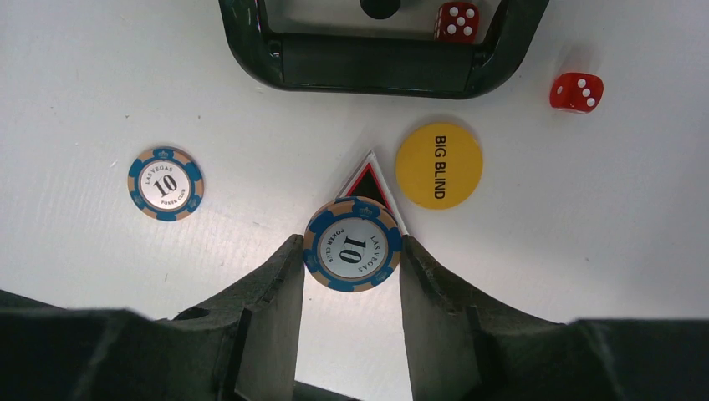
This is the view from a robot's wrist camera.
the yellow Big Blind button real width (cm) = 4.7
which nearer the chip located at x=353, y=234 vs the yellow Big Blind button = chip
